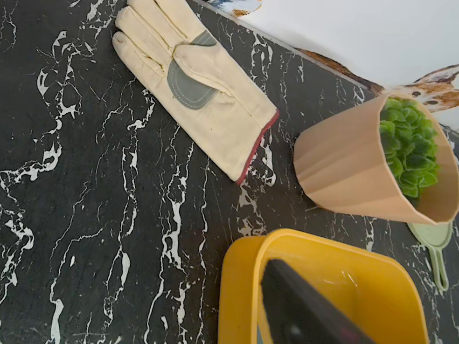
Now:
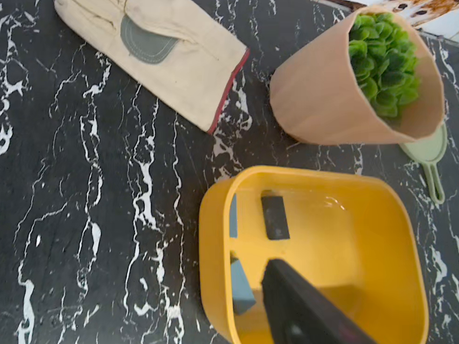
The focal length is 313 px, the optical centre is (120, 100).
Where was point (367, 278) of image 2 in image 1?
out of view
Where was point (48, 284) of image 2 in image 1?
[77, 307]
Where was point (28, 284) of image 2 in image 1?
[58, 303]
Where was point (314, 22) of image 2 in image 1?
[336, 94]
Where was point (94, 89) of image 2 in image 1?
[138, 124]
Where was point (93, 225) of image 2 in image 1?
[123, 254]
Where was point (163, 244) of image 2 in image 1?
[185, 286]
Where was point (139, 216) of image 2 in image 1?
[166, 254]
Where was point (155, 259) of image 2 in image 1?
[177, 299]
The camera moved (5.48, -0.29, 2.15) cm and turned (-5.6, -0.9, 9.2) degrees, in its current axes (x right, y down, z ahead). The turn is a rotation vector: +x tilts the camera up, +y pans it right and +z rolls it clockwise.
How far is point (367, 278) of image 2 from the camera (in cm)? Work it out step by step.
In image 1: out of view, so can't triangulate
Depth by eye ≈ 37.0 cm
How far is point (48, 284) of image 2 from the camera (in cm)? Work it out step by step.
In image 1: (77, 307)
Lens distortion: small, but non-square pixels can throw off triangulation
Depth by eye ≈ 27.8 cm
